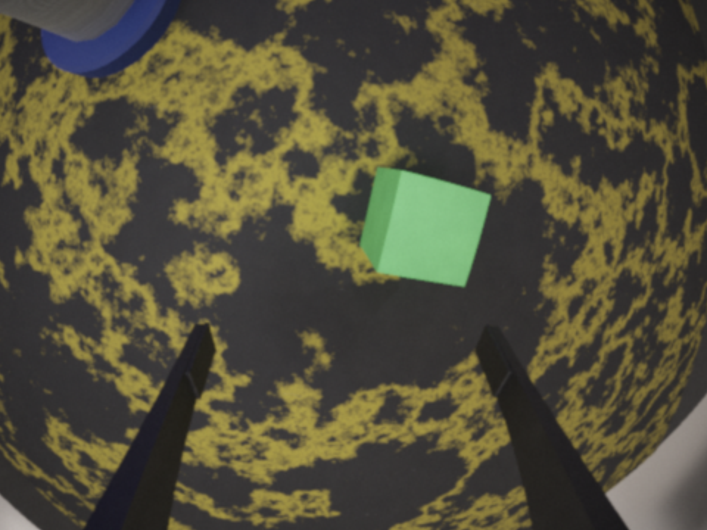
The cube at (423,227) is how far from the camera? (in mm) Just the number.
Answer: 137
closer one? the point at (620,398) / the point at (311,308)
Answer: point at (311,308)
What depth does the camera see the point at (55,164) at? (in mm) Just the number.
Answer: 135
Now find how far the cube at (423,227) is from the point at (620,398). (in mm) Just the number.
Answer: 386
